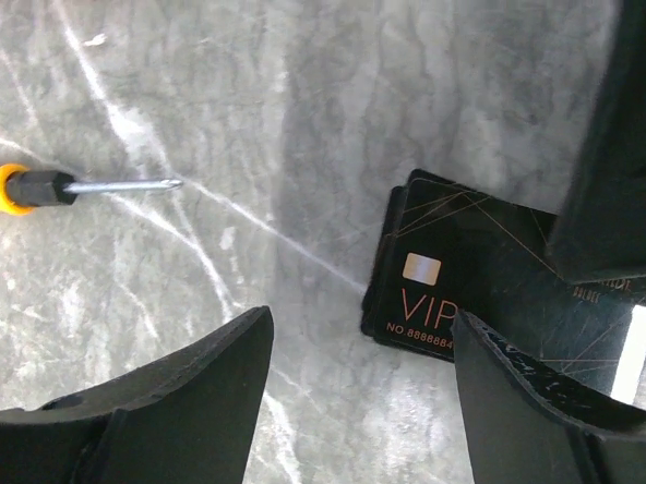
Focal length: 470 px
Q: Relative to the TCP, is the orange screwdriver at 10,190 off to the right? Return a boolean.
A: False
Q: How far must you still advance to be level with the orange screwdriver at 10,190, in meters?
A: 0.044 m
